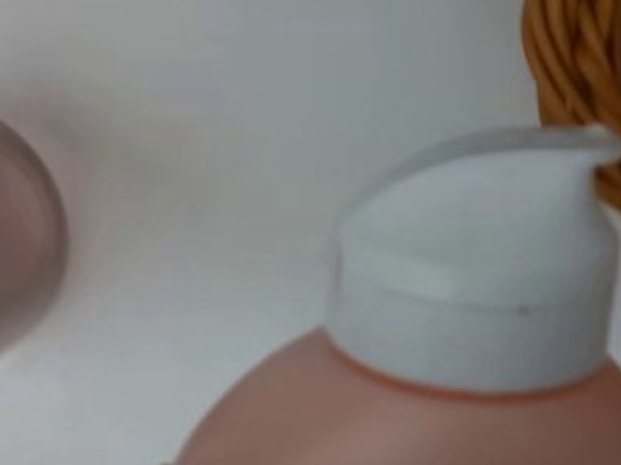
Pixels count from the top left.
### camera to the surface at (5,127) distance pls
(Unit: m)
Its depth is about 0.245 m.

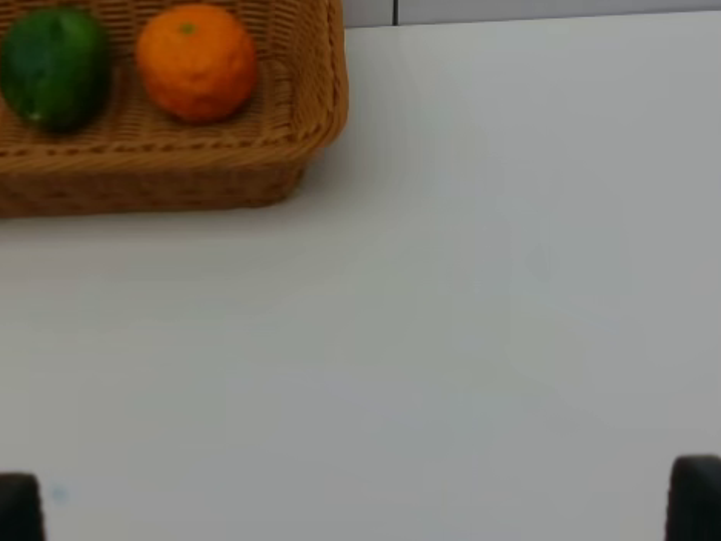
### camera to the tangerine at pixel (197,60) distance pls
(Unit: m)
Its depth is about 0.547 m.

